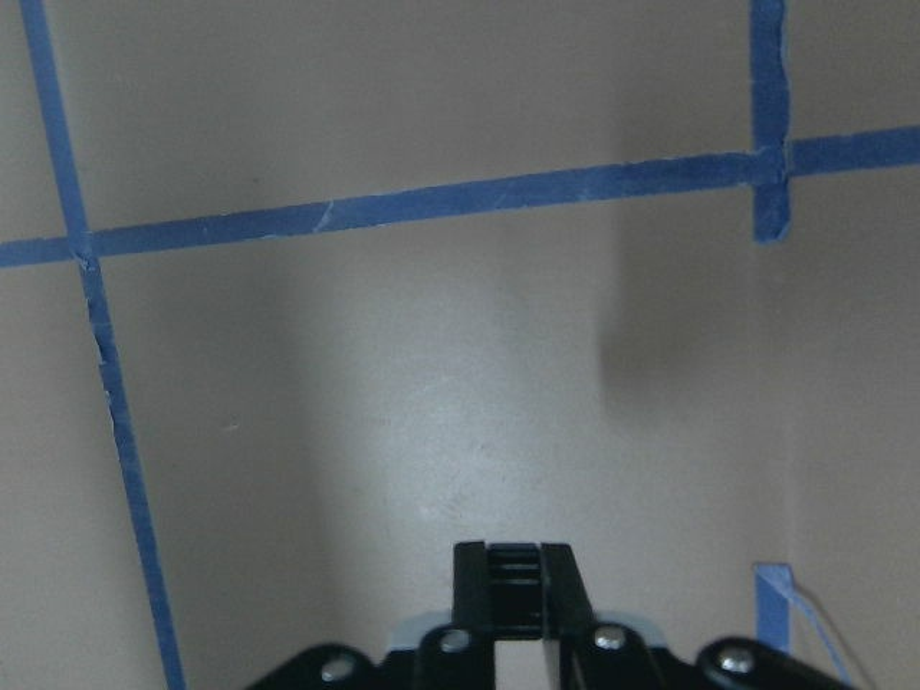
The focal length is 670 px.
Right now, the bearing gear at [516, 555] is 13 millimeters from the gripper tips.
